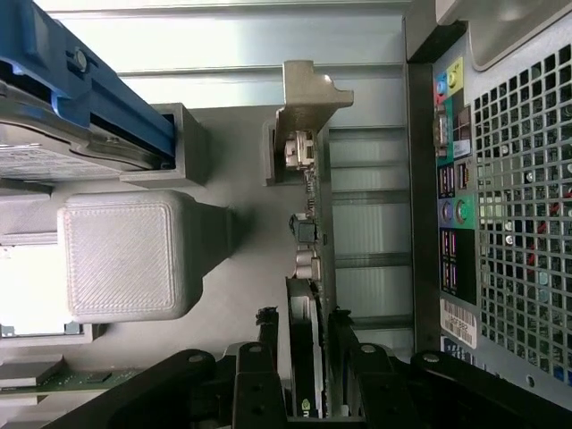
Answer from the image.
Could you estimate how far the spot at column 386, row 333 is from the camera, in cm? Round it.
22
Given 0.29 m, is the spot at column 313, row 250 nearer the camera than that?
Yes
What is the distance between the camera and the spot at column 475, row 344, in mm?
171
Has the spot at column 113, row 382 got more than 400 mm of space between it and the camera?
No
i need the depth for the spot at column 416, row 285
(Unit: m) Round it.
0.21
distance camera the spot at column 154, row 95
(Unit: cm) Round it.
22
